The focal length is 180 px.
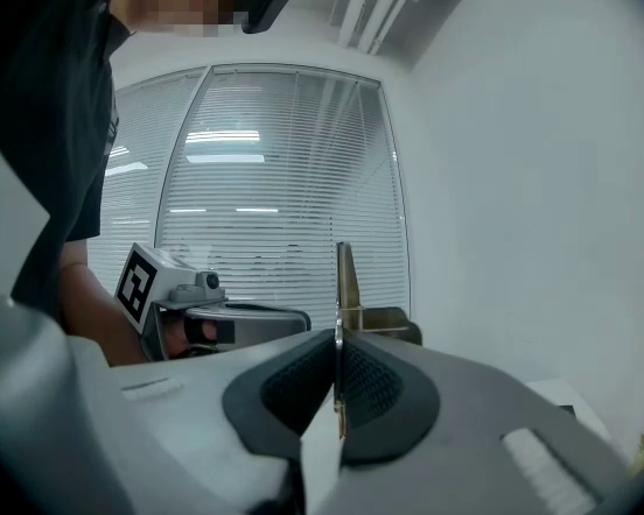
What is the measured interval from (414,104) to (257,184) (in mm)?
1148

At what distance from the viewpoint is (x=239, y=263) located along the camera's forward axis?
651mm

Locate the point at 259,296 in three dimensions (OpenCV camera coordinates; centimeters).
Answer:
(-23.7, 15.0, 65.7)

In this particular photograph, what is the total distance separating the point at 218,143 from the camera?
2.127 ft

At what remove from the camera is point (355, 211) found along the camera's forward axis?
0.743 m

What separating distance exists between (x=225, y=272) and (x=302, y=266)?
0.297 m

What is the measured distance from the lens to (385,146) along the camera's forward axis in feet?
2.609

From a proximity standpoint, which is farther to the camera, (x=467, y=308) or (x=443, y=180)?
(x=443, y=180)

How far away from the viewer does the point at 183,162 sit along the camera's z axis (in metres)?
0.615

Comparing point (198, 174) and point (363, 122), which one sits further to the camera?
point (363, 122)

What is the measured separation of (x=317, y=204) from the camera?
714mm

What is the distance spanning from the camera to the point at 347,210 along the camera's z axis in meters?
0.735

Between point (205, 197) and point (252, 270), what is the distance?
360mm

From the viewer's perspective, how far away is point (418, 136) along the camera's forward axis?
0.801m

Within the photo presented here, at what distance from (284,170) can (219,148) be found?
12.58 inches

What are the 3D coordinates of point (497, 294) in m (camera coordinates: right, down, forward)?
(0.685, 0.164, 0.506)

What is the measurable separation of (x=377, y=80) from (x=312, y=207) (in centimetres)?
102.2

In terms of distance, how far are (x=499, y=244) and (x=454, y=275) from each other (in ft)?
0.772

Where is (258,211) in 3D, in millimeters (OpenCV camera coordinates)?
(-255, -179, 671)

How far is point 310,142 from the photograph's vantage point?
723mm

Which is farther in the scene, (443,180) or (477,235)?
(443,180)
